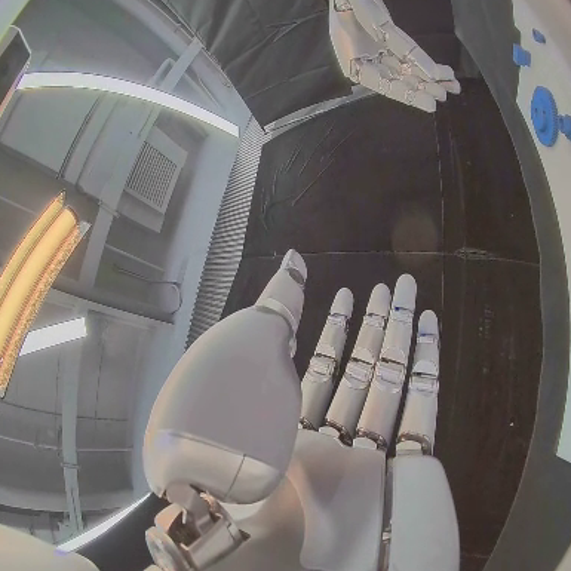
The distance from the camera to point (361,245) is 0.778 m.
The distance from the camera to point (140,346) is 1.664 m.
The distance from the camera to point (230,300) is 1.183 m.
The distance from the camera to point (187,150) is 2.055 m.
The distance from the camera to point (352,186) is 0.869 m.
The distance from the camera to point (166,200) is 1.922 m.
